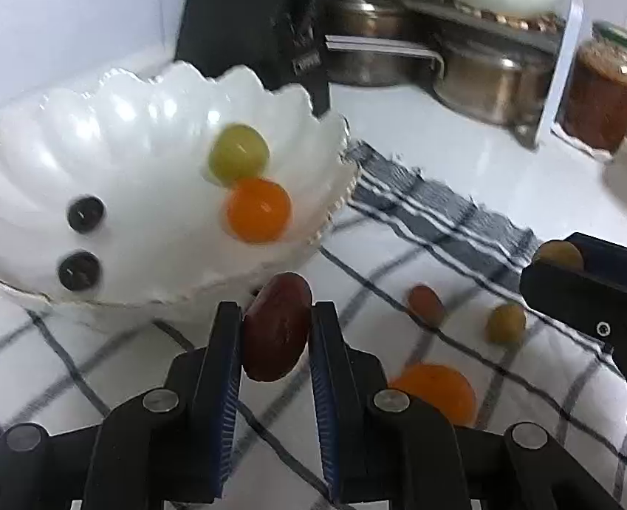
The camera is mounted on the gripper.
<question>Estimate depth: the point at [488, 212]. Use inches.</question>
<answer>Depth: 14.2 inches.</answer>
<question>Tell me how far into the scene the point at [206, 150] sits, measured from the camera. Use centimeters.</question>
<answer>38.3 centimeters from the camera.</answer>
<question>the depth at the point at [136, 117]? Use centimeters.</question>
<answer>That's 37.6 centimeters.</answer>
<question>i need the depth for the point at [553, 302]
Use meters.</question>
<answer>Roughly 0.138 meters.</answer>
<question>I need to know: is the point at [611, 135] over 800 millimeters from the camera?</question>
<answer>No.</answer>
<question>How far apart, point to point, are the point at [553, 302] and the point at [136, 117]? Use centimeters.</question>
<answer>The distance is about 36.6 centimeters.</answer>
